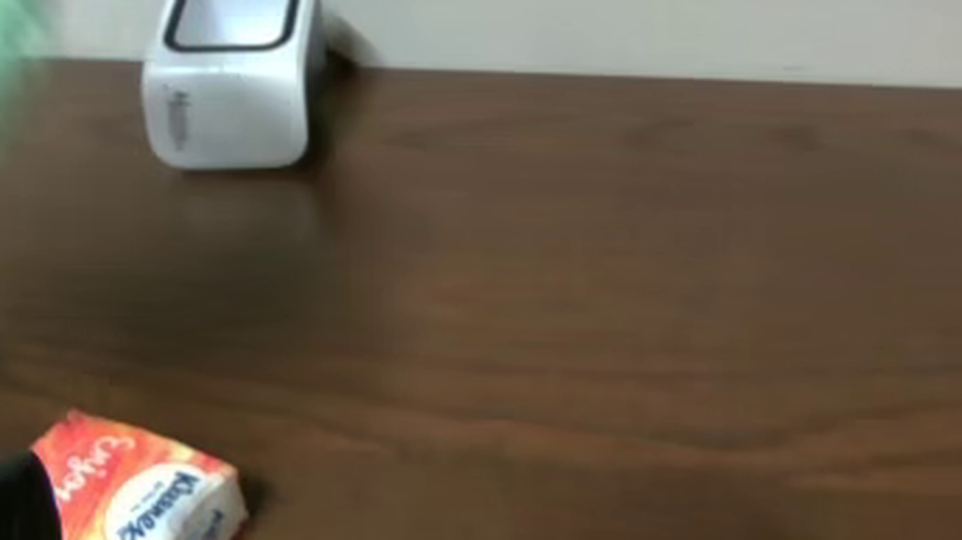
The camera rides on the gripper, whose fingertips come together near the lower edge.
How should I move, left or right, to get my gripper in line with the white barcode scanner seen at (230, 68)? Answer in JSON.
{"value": "left"}
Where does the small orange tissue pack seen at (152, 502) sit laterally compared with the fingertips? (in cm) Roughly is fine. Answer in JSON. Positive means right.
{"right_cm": -11}
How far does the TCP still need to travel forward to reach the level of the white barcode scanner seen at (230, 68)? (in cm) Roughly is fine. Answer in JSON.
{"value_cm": 39}
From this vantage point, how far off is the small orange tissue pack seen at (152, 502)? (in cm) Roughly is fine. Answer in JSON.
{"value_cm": 27}
